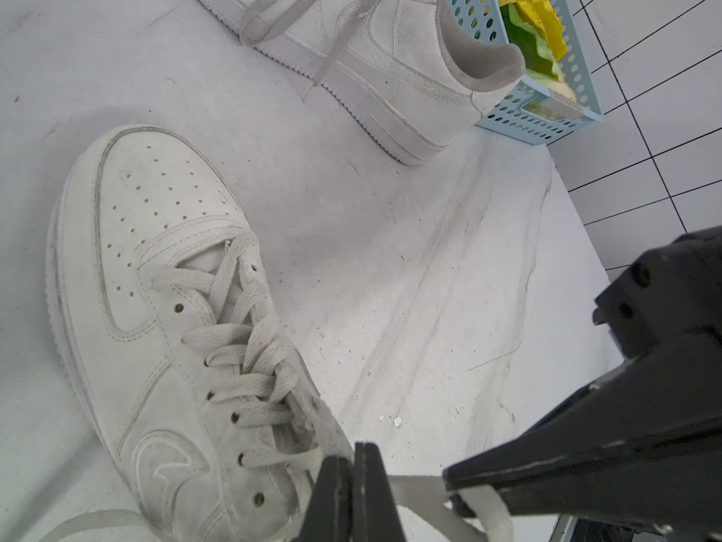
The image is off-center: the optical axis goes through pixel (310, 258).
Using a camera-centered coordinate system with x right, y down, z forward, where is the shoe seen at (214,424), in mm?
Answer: [-42, 55, 131]
